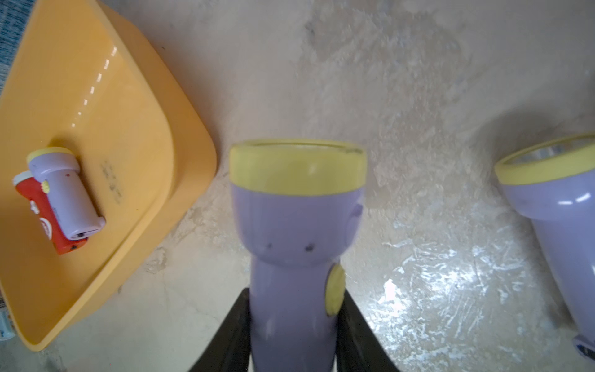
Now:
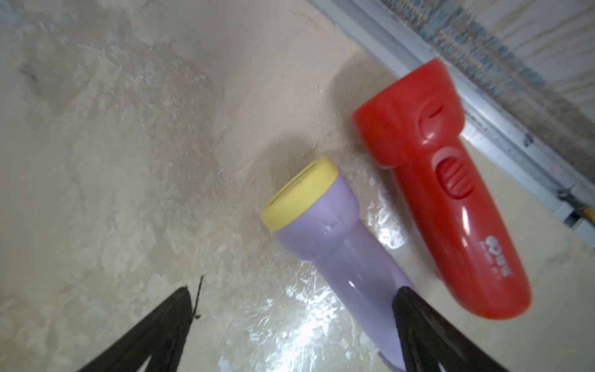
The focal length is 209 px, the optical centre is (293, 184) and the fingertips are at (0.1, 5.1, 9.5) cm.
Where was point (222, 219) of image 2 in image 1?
[430, 169]
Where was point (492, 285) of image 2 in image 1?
out of view
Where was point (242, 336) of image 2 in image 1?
[414, 271]
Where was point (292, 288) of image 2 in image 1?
[479, 248]
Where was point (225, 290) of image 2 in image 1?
[412, 228]
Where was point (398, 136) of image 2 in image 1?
out of view
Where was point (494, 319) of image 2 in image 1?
out of view
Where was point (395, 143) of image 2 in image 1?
out of view
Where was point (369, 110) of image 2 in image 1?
out of view
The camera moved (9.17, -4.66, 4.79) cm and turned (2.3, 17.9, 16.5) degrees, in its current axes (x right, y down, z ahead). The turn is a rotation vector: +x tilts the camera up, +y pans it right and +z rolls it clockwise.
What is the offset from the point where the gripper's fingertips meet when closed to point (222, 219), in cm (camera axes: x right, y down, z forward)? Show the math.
In image 1: (430, 169)
Lens distortion: small
Without the rotation = (430, 169) rotated by (-2.3, -17.9, -16.5) degrees = (344, 154)
Disparity in x = 344 − 222 = 122 px
Pixels from centre = 344 − 293 = 51 px
Depth = (focal length × move right − pixels from centre × move ahead) / disparity = (209 × 9.17 − 51 × 4.79) / 122 = (1916.53 − 244.29) / 122 = 1672.24 / 122 = 13.7 cm
Right of the camera ≈ -4.7 cm
Down from the camera ≈ 2.1 cm
Offset = (right, down, depth) − fingertips = (-4.7, 2.1, 13.7) − (0.1, 5.1, 9.5) = (-4.8, -3.0, 4.2) cm
Between the fingers? no
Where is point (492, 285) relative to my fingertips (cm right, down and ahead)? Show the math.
In image 1: out of view, so can't triangulate
Depth ≈ 9.8 cm
Right of the camera ≈ 9.4 cm
Down from the camera ≈ 4.4 cm
Offset = (right, down, depth) − fingertips = (9.4, 4.4, 9.8) − (0.1, 5.1, 9.5) = (9.3, -0.7, 0.3) cm
Between the fingers? no
